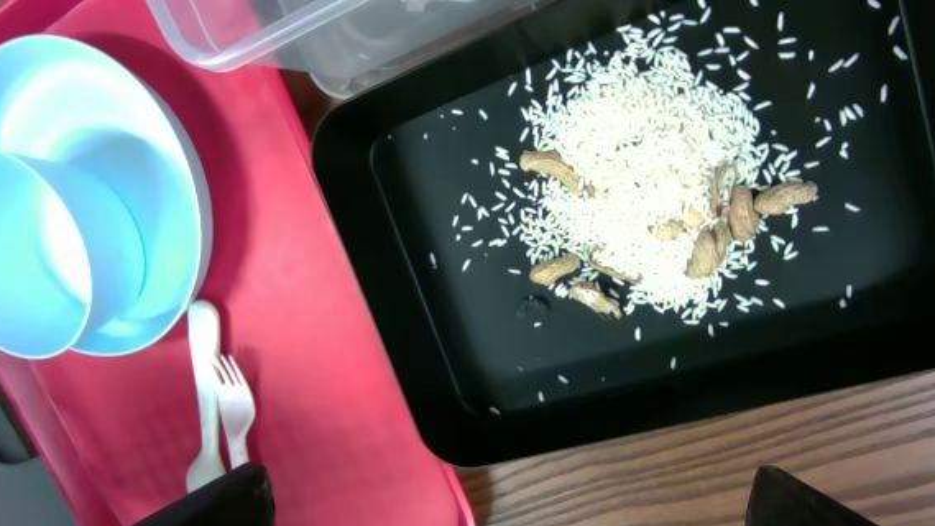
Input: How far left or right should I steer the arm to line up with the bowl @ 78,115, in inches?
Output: 10.1 inches left
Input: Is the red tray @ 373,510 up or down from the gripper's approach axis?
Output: Down
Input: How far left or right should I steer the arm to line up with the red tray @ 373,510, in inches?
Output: 3.4 inches left
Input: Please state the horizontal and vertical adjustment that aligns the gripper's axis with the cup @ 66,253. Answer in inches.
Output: 11.3 inches left, then 1.8 inches down
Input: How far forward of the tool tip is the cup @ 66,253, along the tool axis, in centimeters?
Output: 24.7 centimeters
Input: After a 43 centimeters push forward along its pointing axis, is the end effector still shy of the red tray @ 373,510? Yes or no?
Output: No
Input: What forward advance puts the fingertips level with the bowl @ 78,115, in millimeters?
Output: 255 millimeters
